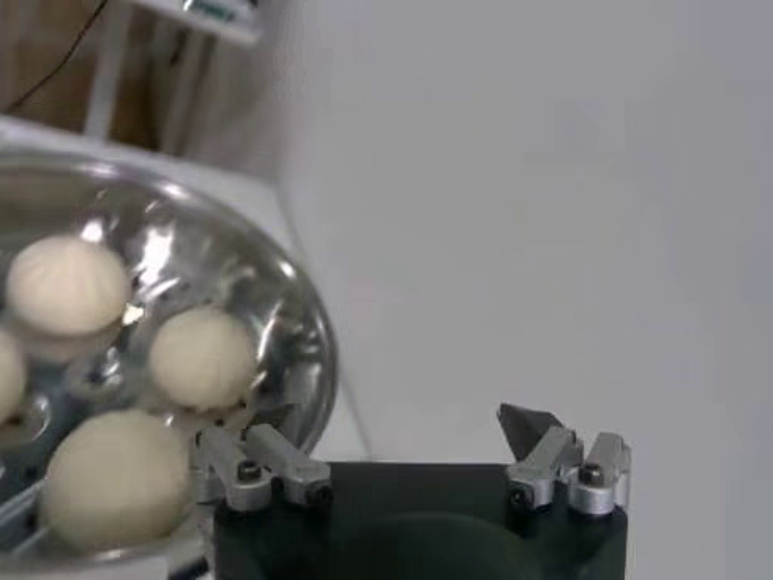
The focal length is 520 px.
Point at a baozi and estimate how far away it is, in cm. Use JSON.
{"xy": [196, 356], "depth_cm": 35.3}
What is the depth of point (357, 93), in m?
0.75
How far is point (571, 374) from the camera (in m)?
0.39
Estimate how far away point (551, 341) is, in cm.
40.9
